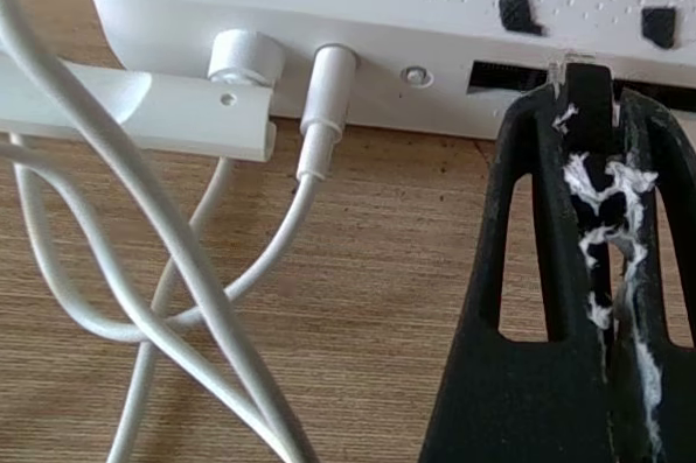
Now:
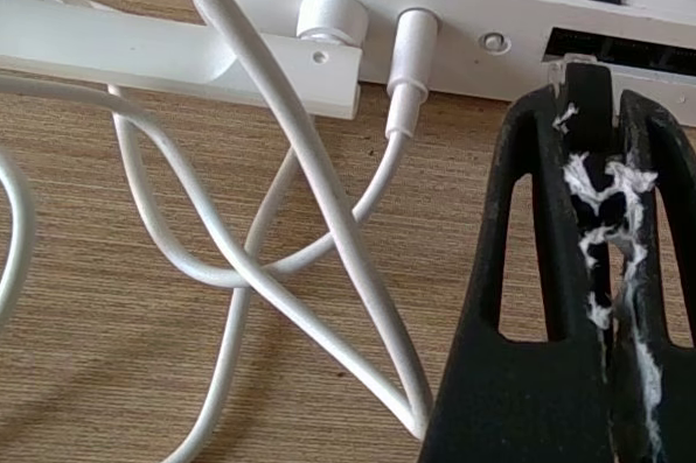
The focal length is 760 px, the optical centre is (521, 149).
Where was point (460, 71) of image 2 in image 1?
[384, 106]
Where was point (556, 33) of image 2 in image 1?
[477, 66]
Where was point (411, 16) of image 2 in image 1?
[327, 53]
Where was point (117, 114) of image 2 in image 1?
[17, 163]
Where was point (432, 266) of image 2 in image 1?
[354, 308]
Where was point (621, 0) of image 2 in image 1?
[542, 31]
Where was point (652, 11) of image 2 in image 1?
[574, 41]
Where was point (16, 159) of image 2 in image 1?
out of view
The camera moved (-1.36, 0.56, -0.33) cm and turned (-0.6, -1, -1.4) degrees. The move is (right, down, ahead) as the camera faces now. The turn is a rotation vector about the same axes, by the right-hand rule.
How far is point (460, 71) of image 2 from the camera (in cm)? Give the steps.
In image 1: (384, 106)
Lens distortion: small
Corrected for the turn = (384, 106) rotated by (0.6, 1, 1.4) degrees = (399, 95)
Parallax in x = 399 − 460 = -61 px
Pixels from centre = 399 − 521 = -122 px
Depth = (focal length × move right − pixels from centre × move ahead) ÷ parallax = (760 × (-1.36) − (-122) × (-0.33)) ÷ (-61) = (-1033.6 − 40.26) ÷ (-61) = -1073.86 ÷ (-61) = 17.6 cm
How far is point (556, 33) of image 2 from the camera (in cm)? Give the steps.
In image 1: (477, 66)
Lens distortion: small
Corrected for the turn = (477, 66) rotated by (0.6, 1, 1.4) degrees = (492, 57)
Parallax in x = 492 − 556 = -64 px
Pixels from centre = 492 − 521 = -29 px
Depth = (focal length × move right − pixels from centre × move ahead) ÷ parallax = (760 × (-1.36) − (-29) × (-0.33)) ÷ (-64) = (-1033.6 − 9.57) ÷ (-64) = -1043.17 ÷ (-64) = 16.3 cm
